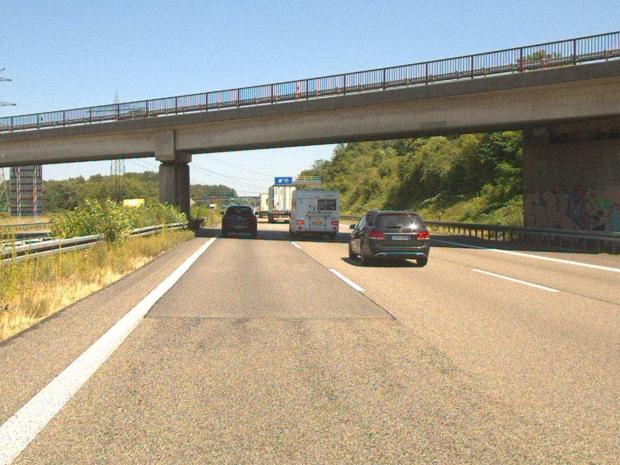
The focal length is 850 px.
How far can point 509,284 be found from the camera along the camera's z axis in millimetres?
17884

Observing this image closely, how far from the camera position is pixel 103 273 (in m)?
17.8

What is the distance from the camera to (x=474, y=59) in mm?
36016

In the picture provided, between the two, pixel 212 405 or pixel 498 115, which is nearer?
pixel 212 405

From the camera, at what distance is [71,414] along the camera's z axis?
6299mm

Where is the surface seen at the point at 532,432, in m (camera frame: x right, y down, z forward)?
(1.53, 1.31, 5.99)

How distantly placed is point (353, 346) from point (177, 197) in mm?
42105

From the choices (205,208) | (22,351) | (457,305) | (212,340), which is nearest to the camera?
(22,351)

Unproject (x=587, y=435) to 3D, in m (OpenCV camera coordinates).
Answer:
(1.89, 1.32, 5.96)

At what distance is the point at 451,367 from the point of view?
8437 millimetres

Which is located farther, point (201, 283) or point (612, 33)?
point (612, 33)

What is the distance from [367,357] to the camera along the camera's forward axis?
897cm

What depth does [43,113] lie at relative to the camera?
172 feet

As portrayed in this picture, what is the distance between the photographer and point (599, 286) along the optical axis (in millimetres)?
17563

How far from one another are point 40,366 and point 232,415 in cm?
269

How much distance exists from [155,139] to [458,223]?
19290 millimetres

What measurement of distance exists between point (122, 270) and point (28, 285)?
5.37 meters

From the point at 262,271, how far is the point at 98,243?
4.11 meters

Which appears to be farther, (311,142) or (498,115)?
(311,142)

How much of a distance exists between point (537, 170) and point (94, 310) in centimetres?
3940

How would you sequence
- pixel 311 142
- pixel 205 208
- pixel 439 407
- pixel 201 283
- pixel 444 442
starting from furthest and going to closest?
pixel 205 208, pixel 311 142, pixel 201 283, pixel 439 407, pixel 444 442

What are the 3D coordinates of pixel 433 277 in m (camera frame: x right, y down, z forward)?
(2.80, 0.97, 19.63)

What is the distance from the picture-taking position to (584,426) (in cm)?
629
